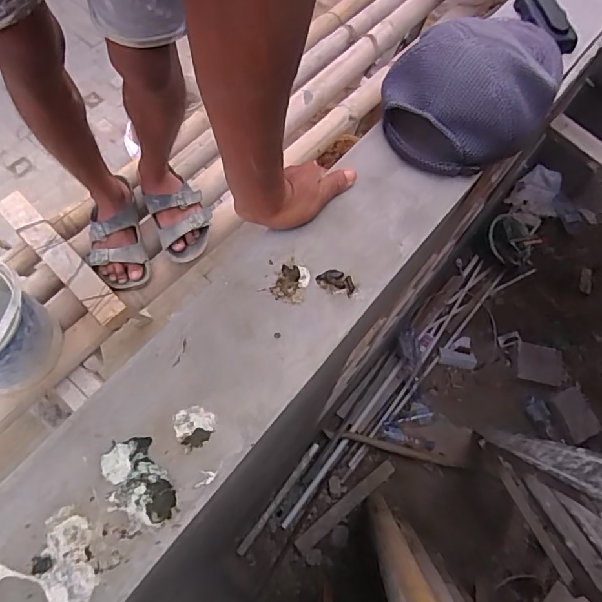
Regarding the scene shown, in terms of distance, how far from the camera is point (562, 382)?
2.004 meters

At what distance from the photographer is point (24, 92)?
686 millimetres

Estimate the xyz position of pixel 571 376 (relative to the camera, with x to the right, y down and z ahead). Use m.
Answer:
(1.091, 0.297, 2.009)

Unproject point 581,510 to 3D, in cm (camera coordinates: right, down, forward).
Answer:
(49.2, 36.4, 88.8)

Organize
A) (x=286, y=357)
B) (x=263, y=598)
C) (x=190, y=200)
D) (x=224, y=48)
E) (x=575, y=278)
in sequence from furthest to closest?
(x=575, y=278)
(x=263, y=598)
(x=190, y=200)
(x=286, y=357)
(x=224, y=48)

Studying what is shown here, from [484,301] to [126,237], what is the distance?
165.0 cm

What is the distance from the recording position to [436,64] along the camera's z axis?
489 millimetres

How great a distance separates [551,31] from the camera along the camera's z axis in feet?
1.947

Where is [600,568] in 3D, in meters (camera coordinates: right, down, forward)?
(0.671, 0.596, 1.145)

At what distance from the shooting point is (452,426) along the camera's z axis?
1.970m

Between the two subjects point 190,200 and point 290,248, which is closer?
point 290,248

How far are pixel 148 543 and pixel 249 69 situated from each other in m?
0.353

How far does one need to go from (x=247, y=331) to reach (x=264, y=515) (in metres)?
1.591

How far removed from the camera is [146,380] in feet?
1.402

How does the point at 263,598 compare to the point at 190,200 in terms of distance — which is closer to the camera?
the point at 190,200

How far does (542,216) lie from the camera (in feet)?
7.397

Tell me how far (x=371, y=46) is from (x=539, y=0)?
2.263 feet

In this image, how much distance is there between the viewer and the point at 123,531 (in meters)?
0.382

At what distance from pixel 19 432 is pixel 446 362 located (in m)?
1.707

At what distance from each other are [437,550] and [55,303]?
4.935 feet

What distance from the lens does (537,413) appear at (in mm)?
1951

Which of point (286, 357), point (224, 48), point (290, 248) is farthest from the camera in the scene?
point (290, 248)

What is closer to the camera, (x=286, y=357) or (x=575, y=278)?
(x=286, y=357)
